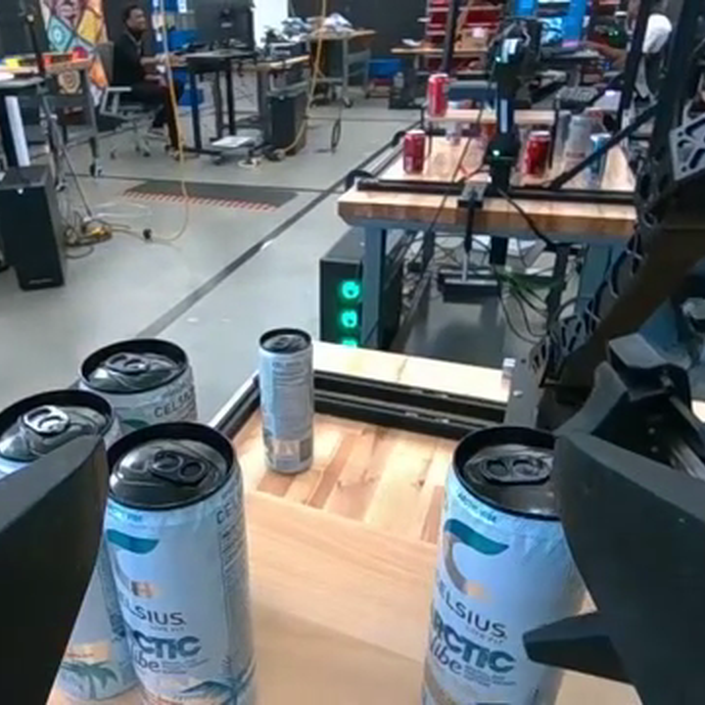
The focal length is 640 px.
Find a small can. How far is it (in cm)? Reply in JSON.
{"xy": [288, 408], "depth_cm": 67.6}
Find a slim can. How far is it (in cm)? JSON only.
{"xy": [53, 418], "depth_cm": 28.1}
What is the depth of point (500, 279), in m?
2.701
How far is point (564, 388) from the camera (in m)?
0.677
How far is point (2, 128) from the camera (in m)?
3.742
